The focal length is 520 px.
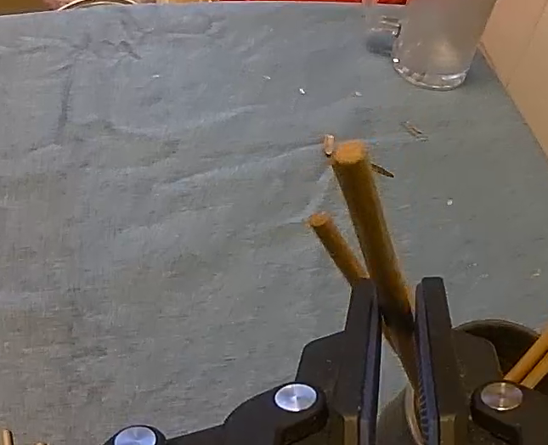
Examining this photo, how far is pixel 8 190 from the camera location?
0.365m

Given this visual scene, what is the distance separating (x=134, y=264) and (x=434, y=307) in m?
0.272

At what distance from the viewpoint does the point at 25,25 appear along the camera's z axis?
47.9cm

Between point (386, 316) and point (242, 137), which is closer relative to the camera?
point (386, 316)

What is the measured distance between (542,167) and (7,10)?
159.3 centimetres

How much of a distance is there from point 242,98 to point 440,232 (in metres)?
0.200

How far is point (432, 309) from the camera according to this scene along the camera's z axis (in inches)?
4.06

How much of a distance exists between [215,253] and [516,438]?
296 mm

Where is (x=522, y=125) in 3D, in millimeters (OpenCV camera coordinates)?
(237, -92, 455)

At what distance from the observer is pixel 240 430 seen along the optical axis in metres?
0.077

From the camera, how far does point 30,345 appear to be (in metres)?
0.303

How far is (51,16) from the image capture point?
1.602ft

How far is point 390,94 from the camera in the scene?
0.460 meters

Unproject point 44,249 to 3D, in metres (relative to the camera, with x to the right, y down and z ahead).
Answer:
(-0.163, 0.022, 0.343)

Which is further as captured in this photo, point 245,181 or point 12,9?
point 12,9

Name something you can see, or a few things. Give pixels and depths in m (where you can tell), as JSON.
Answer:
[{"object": "dark metal cup", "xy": [502, 342]}, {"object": "frosted glass mug", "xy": [447, 10]}, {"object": "blue cloth", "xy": [64, 188], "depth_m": 0.372}]

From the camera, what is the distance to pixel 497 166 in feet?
1.378

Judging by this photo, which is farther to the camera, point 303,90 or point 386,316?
point 303,90
